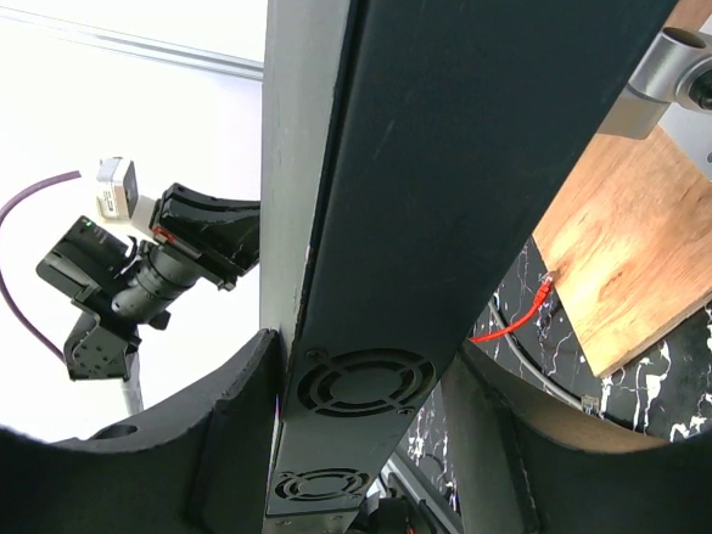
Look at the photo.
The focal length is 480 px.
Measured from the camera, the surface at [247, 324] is 40 in away.
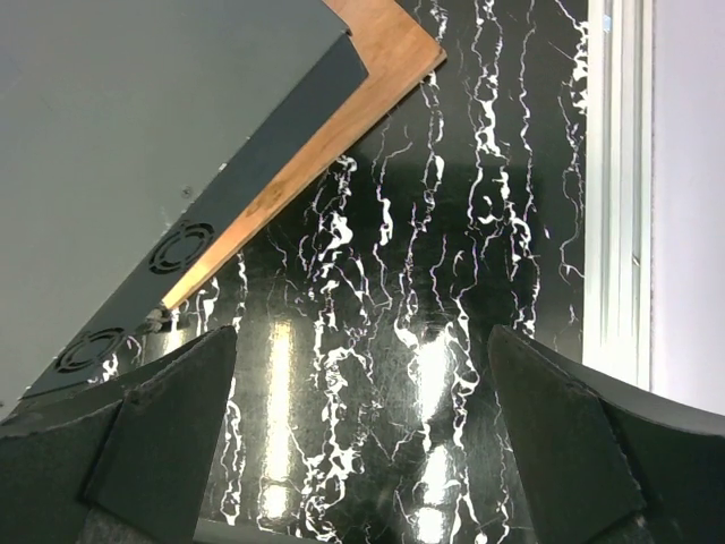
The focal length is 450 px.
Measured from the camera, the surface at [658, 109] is 18 in away.
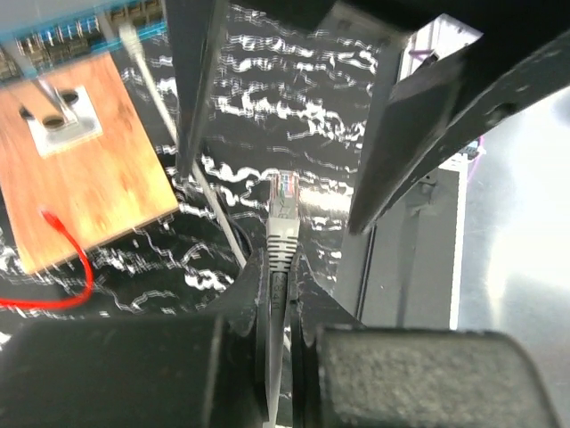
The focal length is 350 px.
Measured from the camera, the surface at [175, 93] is 24 in away.
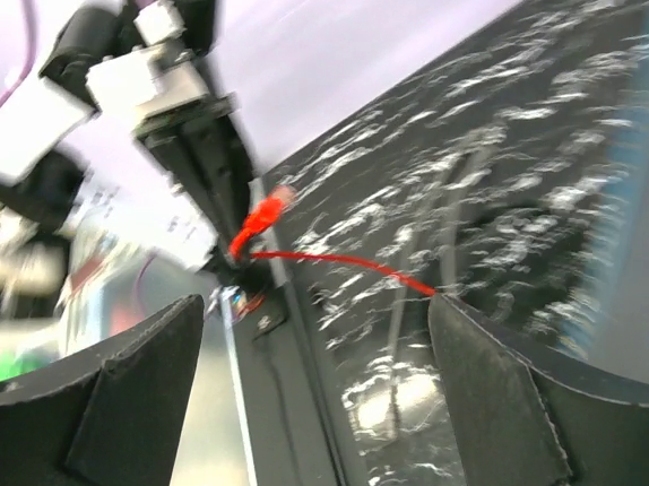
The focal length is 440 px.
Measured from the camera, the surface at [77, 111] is 16 in away.
